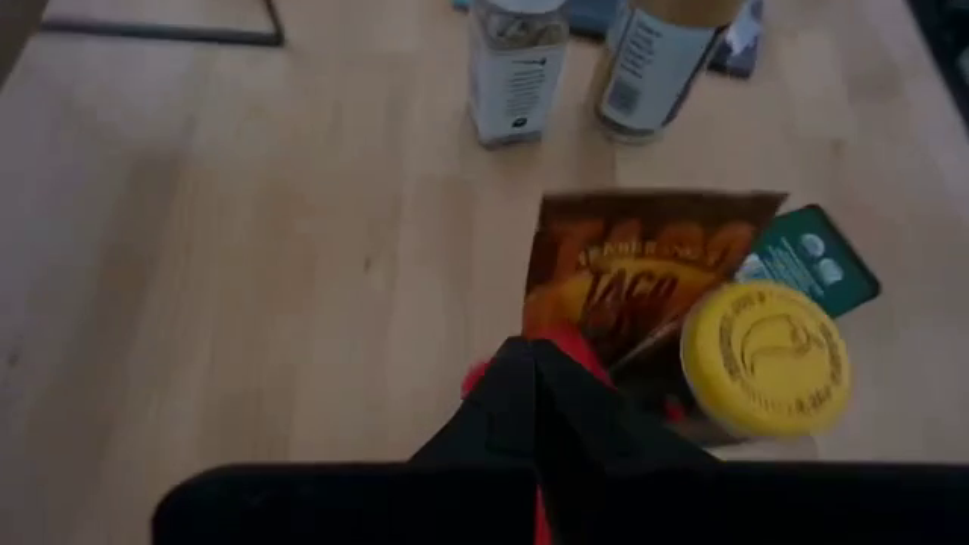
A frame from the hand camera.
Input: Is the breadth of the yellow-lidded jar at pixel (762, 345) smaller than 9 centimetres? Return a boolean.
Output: true
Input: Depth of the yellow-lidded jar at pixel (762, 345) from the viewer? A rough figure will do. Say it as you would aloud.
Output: fifteen centimetres
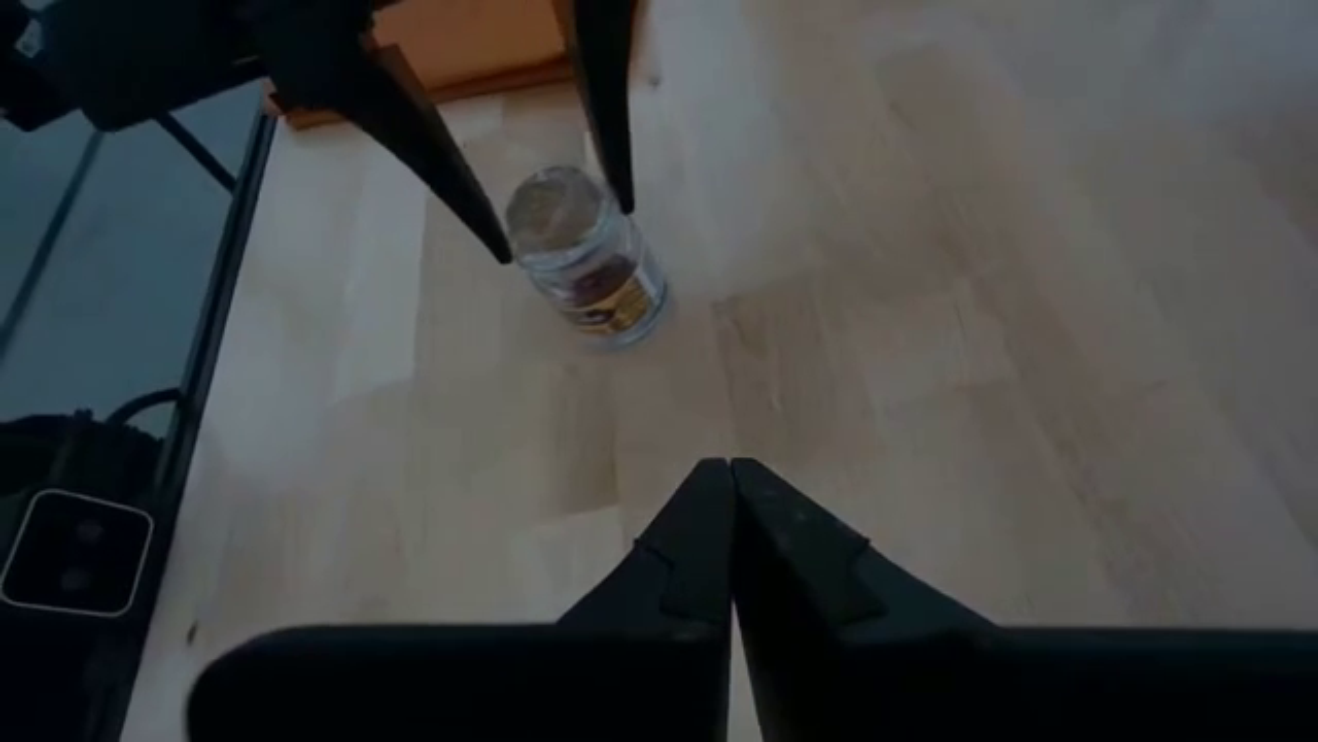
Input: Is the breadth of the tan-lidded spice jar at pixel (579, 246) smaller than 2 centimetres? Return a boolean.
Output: false
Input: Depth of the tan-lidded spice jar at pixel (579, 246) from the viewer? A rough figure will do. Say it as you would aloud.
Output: twenty-two centimetres
